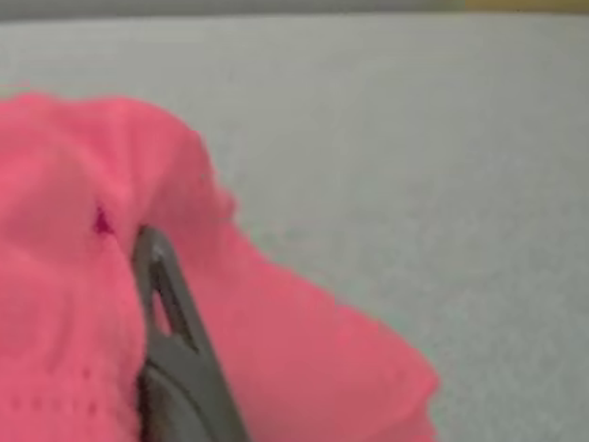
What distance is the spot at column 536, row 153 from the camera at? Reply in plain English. Relative to the camera, the spot at column 536, row 153 sits at a depth of 53.0 cm.
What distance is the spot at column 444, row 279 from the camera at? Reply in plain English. Relative to the camera, the spot at column 444, row 279 sits at a depth of 39.9 cm.
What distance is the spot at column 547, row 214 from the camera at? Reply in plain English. Relative to the camera, the spot at column 547, row 214 sits at a depth of 48.9 cm.
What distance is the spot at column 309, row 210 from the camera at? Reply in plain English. Relative to the camera, the spot at column 309, row 210 sits at a depth of 38.0 cm.
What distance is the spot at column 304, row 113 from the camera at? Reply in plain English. Relative to the camera, the spot at column 304, row 113 sits at a depth of 43.5 cm.
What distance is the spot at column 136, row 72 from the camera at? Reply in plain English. Relative to the camera, the spot at column 136, row 72 sits at a depth of 38.8 cm.
